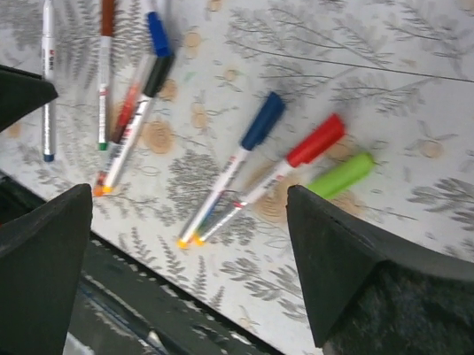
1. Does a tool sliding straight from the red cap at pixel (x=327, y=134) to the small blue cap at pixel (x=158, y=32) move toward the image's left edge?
yes
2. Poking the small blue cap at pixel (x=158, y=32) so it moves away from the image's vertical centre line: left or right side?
right
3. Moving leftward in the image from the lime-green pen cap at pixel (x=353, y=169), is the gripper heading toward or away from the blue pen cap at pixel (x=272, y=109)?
toward
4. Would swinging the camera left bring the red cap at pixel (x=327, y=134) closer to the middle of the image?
no
